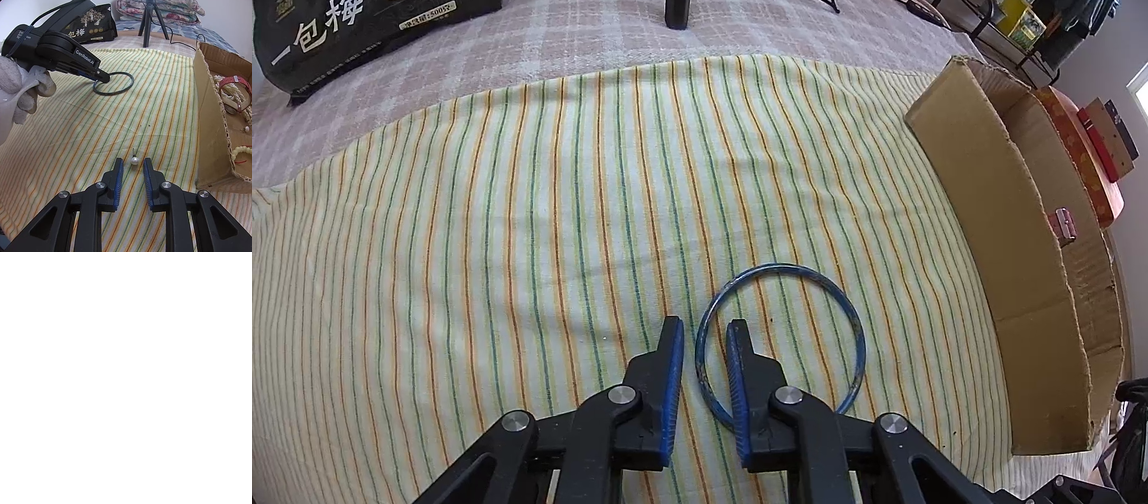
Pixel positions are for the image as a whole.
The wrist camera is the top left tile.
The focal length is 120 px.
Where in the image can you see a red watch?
[236,80]

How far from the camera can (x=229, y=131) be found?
12.2 cm

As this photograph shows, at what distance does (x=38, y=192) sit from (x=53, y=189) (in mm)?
27

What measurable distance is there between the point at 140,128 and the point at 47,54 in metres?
0.13

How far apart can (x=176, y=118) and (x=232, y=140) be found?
0.08 meters

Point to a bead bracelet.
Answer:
(246, 150)

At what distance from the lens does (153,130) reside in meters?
0.14

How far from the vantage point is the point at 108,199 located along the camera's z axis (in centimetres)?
6.6

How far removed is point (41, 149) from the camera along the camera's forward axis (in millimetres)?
142

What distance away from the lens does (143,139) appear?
0.445 feet

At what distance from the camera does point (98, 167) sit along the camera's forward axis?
123 millimetres

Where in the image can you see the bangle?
(132, 82)

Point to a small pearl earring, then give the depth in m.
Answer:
(135, 160), 0.120 m

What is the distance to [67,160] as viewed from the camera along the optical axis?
0.426 ft

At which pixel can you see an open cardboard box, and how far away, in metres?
(210, 126), 0.095 metres

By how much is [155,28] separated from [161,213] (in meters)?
0.78

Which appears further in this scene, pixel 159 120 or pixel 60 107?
pixel 60 107

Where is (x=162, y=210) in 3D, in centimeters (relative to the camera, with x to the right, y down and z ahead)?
(2.3, 5.3, 6.3)

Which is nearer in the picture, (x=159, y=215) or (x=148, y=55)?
(x=159, y=215)

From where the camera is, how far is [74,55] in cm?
10.6

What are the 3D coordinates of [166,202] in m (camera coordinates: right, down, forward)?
(0.024, 0.047, 0.063)
